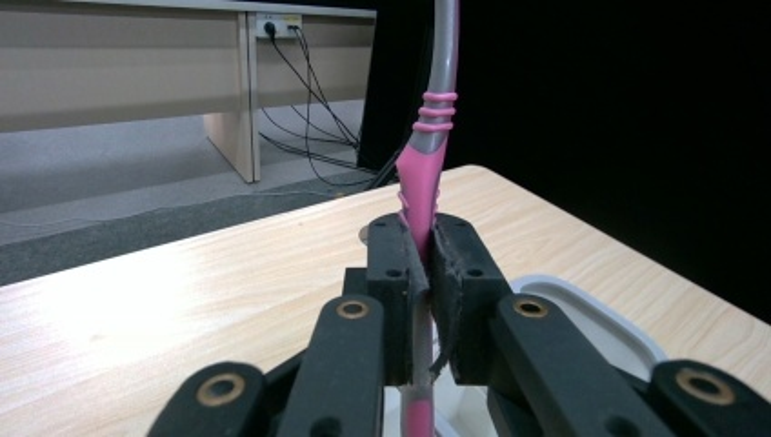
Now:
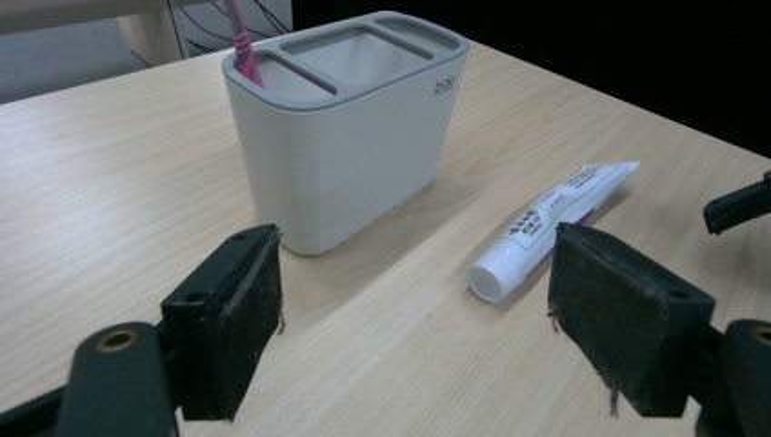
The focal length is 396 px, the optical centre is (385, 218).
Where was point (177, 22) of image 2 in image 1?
[254, 119]
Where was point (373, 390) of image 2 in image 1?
out of view
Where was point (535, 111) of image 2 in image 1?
[672, 345]
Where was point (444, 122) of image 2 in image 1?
out of view
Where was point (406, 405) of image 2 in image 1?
out of view
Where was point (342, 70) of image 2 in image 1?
hidden
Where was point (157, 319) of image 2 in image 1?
out of view
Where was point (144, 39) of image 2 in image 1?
[222, 130]
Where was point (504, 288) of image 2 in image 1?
out of view
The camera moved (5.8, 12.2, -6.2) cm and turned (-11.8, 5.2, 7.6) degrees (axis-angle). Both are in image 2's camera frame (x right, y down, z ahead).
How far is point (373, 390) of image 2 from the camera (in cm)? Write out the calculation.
In image 1: out of view, so can't triangulate
Depth ≈ 20.3 cm
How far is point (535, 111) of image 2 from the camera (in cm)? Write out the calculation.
In image 1: (672, 345)
Lens distortion: small
Corrected for the turn = (672, 345) rotated by (11.8, -5.2, -7.6) degrees = (620, 222)
Disparity in y = 222 - 111 = 111 px
Pixels from centre = 222 - 218 = 4 px
Depth = (focal length * move down - pixels from centre * move ahead) / disparity = (396 * 12.2 - 4 * (-6.2)) / 111 = (4831.2 - (-24.8)) / 111 = 4856 / 111 = 43.7 cm
